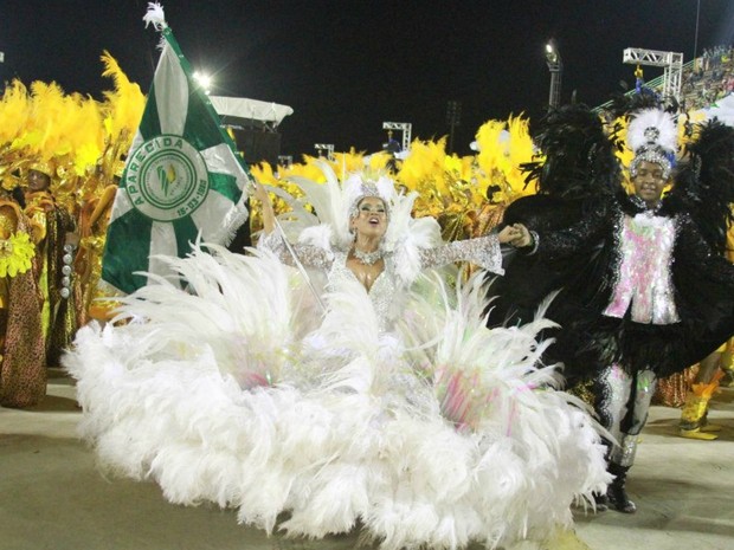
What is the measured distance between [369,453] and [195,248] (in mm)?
1562

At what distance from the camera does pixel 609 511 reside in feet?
13.0

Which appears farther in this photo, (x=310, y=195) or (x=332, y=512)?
(x=310, y=195)

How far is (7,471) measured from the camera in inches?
162

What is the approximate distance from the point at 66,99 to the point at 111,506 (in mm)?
6975

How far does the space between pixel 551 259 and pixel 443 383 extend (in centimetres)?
143

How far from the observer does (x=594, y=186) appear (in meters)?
4.31

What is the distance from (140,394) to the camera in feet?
10.9

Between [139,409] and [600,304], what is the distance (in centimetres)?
256

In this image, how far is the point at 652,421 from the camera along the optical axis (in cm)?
646

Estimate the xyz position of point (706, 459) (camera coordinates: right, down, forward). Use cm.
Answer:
(234, 127, 519)

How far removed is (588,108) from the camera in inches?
177

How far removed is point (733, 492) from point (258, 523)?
9.73 ft

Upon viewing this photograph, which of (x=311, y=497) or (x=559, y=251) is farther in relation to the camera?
(x=559, y=251)

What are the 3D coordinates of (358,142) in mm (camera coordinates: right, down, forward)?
(-530, -7915, 44906)

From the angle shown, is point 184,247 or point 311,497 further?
point 184,247

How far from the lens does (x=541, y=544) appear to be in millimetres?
3283

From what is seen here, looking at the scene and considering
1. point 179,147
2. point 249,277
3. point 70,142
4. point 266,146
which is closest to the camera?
point 249,277

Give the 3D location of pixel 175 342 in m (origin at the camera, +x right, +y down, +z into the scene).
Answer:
(-0.94, 0.33, 3.69)

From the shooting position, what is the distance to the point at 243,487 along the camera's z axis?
3.01 metres

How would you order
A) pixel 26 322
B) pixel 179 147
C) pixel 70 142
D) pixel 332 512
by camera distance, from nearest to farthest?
pixel 332 512 → pixel 179 147 → pixel 26 322 → pixel 70 142

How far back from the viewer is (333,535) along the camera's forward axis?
3309 millimetres

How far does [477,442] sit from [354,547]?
72cm
